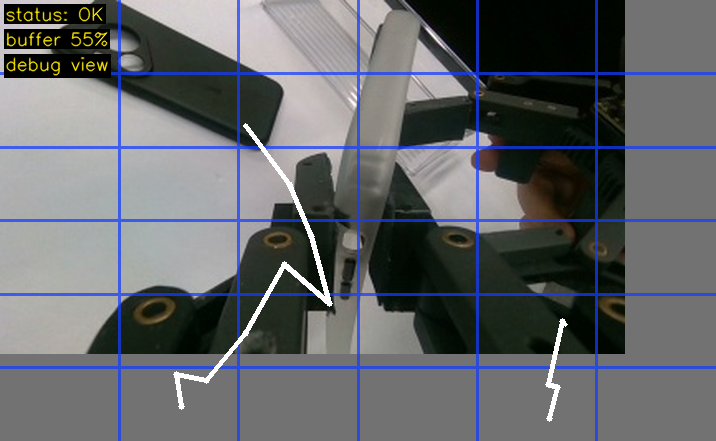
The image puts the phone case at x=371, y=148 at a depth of 3.2 in.
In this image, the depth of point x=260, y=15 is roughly 15.0 in.
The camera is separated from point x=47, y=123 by 8.7 in.
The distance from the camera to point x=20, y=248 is 7.2 in.
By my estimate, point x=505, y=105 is 7.1 in from the camera.
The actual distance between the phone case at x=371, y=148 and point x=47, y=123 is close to 9.0 in.
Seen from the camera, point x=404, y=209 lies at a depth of 3.1 in.
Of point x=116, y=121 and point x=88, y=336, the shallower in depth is point x=88, y=336.
